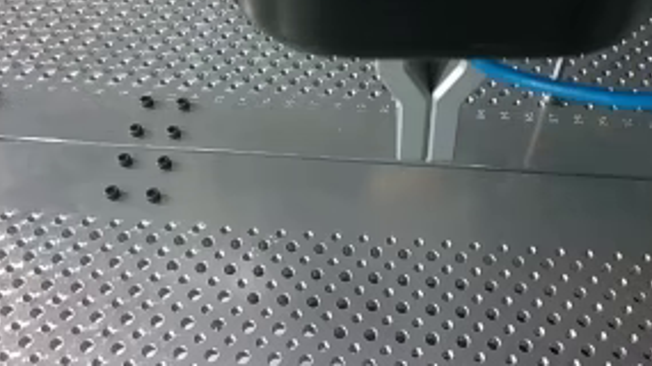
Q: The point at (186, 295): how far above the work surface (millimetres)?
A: Around 0 mm.
